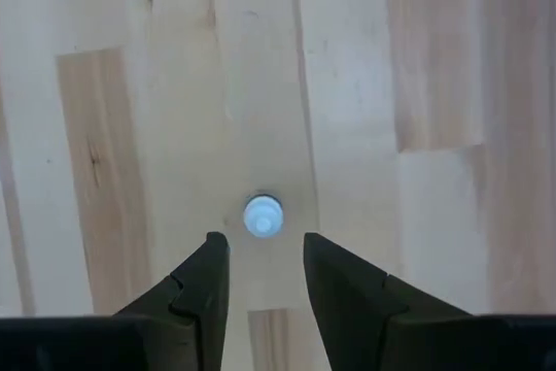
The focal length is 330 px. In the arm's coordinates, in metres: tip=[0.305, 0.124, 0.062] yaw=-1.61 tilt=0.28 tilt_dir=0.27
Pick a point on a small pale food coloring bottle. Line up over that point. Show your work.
Small pale food coloring bottle: pixel (264, 217)
Where the gripper would land: (266, 222)
Offset right in the picture ≈ -0.001 m
Offset up in the picture ≈ 0.002 m
Picture right, in the arm's axes = (cos(yaw), sin(yaw)) = (cos(-1.61), sin(-1.61)) = (-0.039, -0.999)
Picture up, in the arm's axes = (-sin(yaw), cos(yaw)) = (0.999, -0.039)
Move = offset right × picture right + offset up × picture up = -0.001 × (-0.039, -0.999) + 0.002 × (0.999, -0.039) = (0.002, 0.001) m
Target = tip + move = (0.305, 0.124) + (0.002, 0.001) = (0.307, 0.125) m
Length of the move = √(0.002² + 0.001²) = 0.002 m
Lined up before moving (within 0.02 m)? 0.002 < 0.02, so yes
